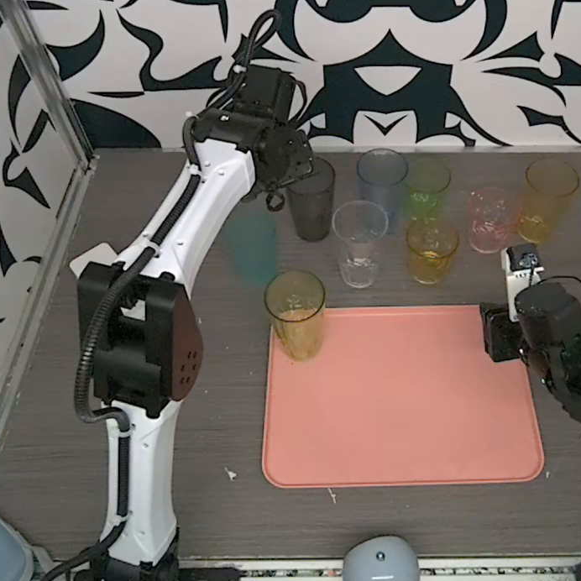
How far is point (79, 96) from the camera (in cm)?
118.8
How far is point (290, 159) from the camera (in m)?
0.86
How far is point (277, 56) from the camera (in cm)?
113.6
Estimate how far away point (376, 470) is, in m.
0.85
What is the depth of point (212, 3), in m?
1.04
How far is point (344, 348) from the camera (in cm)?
102.2
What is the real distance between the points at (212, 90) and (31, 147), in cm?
32.8
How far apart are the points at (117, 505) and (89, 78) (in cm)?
79.8
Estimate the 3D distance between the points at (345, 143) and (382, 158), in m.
0.25
